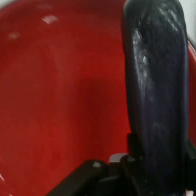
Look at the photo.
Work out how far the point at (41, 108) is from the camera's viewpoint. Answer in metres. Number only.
0.302
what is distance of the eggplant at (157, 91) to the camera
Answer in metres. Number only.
0.147
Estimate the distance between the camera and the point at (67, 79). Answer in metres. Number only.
0.304
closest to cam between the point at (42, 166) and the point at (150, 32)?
point at (150, 32)
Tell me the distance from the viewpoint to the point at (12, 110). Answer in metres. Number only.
0.303
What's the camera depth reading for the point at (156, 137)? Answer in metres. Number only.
0.151
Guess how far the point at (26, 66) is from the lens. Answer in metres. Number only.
0.306
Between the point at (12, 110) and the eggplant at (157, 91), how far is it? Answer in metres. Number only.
0.193
